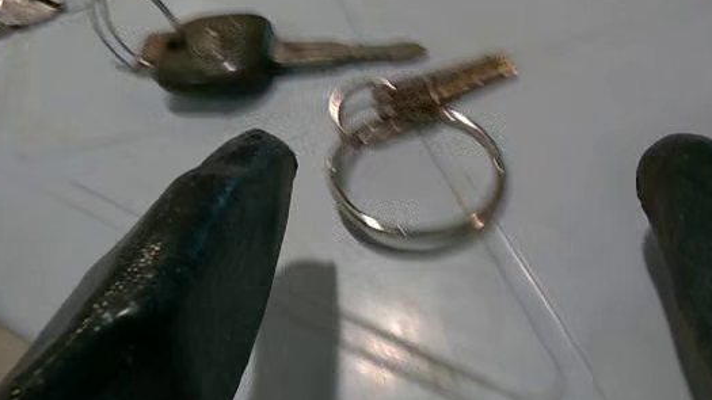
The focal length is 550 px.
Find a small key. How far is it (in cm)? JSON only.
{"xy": [219, 53], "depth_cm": 16.8}
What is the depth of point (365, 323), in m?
0.116
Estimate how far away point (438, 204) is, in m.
0.135
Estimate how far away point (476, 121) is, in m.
0.154
